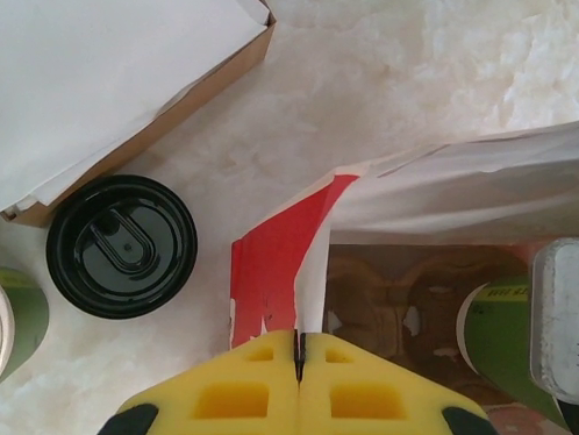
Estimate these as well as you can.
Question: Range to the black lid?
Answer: 29.4cm

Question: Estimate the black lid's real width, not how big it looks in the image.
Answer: 8.9cm

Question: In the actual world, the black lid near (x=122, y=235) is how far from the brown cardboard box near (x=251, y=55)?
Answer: 15.2cm

